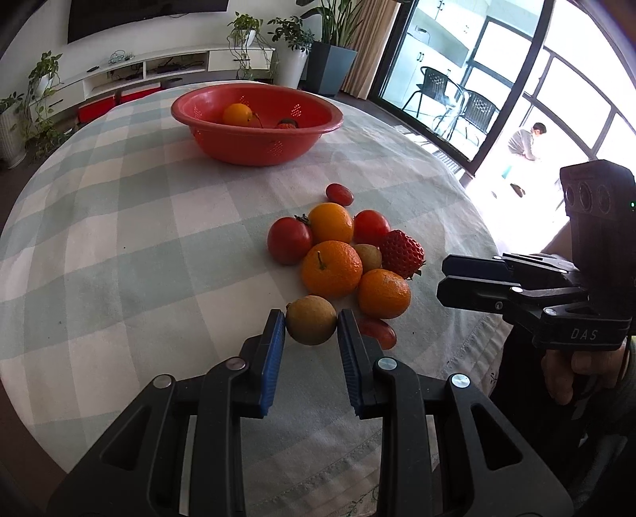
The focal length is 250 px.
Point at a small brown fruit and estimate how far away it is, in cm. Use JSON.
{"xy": [311, 320], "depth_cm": 11.6}
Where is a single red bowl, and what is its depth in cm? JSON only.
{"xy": [254, 147], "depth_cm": 20.5}
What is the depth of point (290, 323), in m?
0.119
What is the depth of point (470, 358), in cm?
15.2
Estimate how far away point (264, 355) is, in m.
0.085
